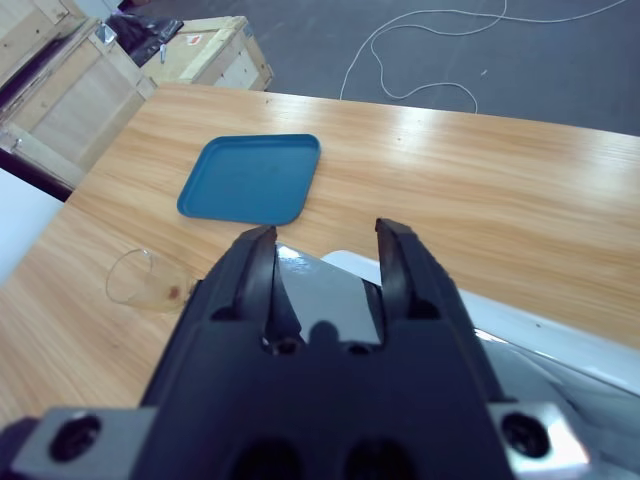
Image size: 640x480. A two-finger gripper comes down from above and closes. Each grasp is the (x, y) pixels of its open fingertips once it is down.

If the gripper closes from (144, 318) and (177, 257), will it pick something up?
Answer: Yes

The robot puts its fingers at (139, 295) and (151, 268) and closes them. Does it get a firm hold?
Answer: No

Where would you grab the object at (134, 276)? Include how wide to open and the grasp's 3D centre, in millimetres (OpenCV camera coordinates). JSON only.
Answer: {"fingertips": [[128, 313], [162, 251]], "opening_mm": 90, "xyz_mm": [-243, 38, 397]}

